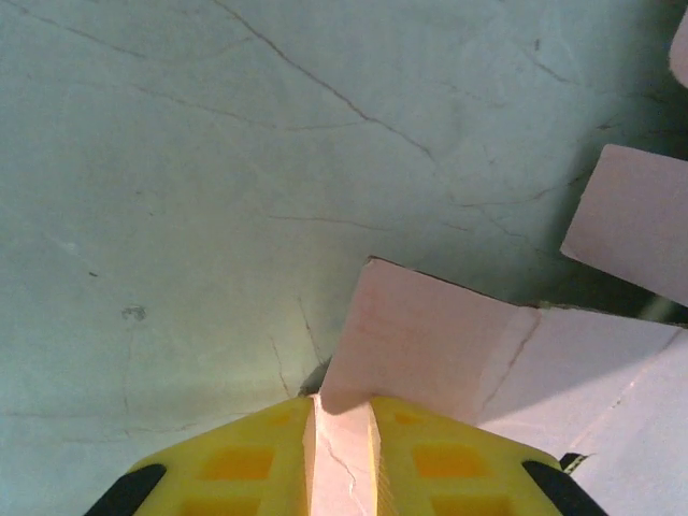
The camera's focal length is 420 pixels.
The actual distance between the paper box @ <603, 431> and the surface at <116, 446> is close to 109 millimetres.
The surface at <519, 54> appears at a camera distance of 74 millimetres.
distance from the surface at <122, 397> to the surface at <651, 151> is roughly 125 millimetres
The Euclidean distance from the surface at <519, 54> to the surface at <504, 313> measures 47 millimetres.
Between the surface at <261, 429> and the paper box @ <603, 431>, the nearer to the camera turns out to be the surface at <261, 429>.
